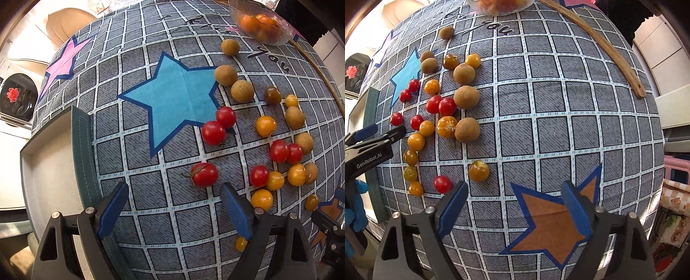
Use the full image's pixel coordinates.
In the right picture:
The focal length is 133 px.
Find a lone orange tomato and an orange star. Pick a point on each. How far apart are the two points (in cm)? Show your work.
Lone orange tomato: pixel (478, 173), depth ≈ 12.6 cm
Orange star: pixel (551, 224), depth ≈ 13.4 cm
Offset in the image plane ≈ 10.2 cm
Depth offset = 13.4 - 12.6 = 0.8 cm
Total distance = √(offset in the image plane² + depth offset²) = √(10.2² + 0.8²) = 10.2 cm
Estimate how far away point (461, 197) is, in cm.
8.5
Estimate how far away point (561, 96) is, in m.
0.138
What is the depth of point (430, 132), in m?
0.138
